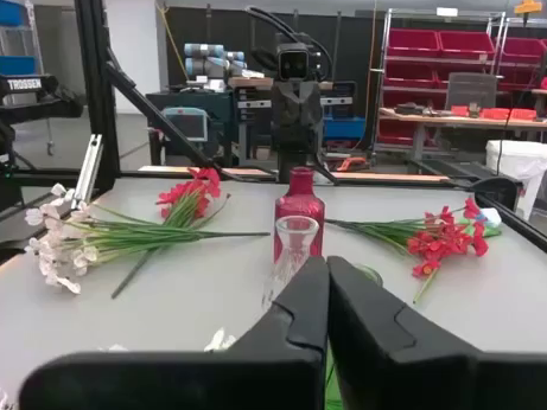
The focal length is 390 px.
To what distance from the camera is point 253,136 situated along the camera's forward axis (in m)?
3.033

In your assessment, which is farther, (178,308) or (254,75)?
(254,75)

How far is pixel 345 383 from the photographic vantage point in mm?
81

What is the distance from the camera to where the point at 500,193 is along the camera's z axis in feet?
2.415

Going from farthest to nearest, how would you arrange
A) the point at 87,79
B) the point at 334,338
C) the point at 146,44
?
the point at 146,44 → the point at 87,79 → the point at 334,338

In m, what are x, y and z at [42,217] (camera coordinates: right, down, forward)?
(-0.268, 0.014, 0.456)

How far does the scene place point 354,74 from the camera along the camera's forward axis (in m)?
4.281

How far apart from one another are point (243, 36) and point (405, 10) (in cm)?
180.6

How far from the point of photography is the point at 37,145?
4.230m

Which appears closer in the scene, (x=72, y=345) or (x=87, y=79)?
(x=72, y=345)

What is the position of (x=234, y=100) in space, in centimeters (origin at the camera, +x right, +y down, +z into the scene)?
(-27.2, -74.3, 272.7)

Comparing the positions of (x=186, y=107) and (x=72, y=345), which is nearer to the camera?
(x=72, y=345)

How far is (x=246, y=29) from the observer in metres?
4.400

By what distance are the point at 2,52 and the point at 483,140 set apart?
4.384 metres

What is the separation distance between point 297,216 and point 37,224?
0.305m

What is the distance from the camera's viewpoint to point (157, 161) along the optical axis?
2.876m

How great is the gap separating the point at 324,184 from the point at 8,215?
113.27 inches

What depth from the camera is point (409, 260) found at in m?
0.500

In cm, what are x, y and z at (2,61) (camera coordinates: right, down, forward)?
(-245.3, -131.1, 357.0)

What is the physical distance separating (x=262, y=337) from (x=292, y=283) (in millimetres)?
24

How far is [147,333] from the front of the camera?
363 millimetres

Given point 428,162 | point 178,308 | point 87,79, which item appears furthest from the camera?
point 428,162

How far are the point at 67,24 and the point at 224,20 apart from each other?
179.4cm
